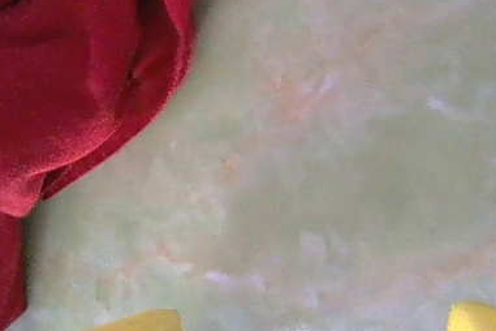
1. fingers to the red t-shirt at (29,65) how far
About 21.7 cm.
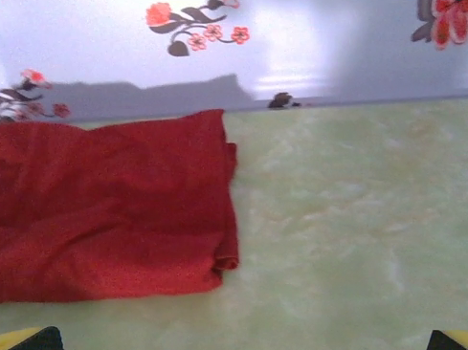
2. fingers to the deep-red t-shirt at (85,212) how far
About 22.4 cm.
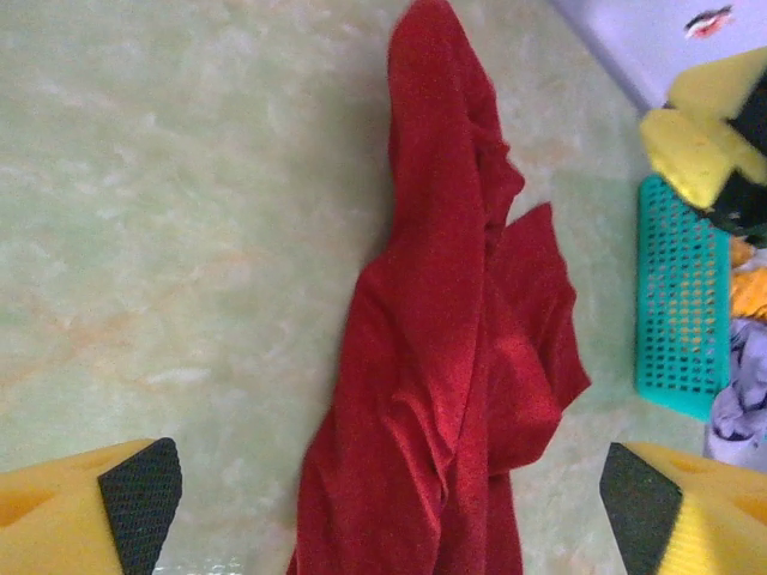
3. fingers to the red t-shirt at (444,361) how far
About 18.8 cm.
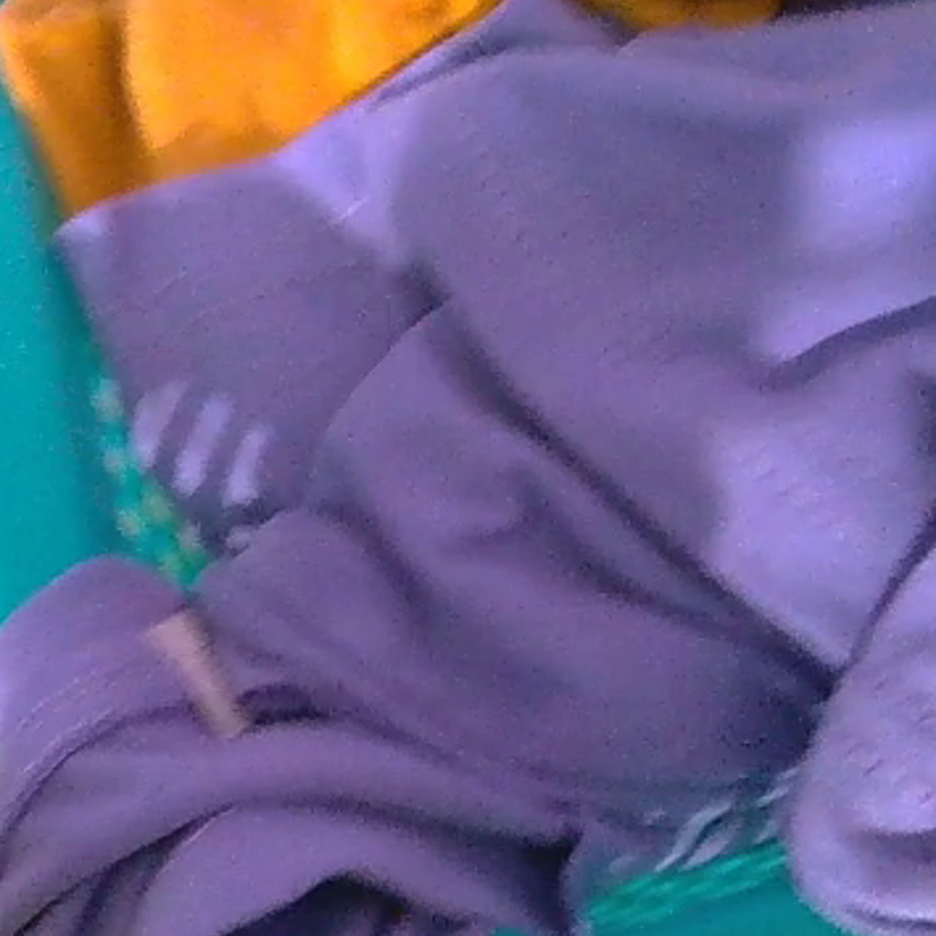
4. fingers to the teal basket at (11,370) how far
About 9.0 cm.
